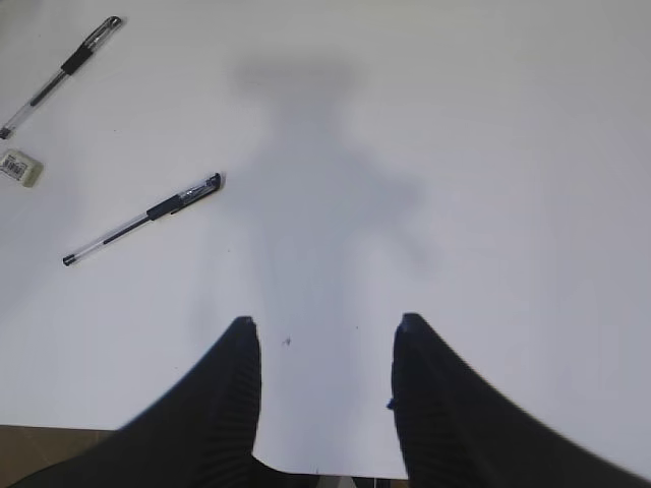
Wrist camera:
Q: Which one's nearer to the gripper jaws — the eraser or the pen @ (188,197)?
1) the pen 2) the eraser
A: 1) the pen
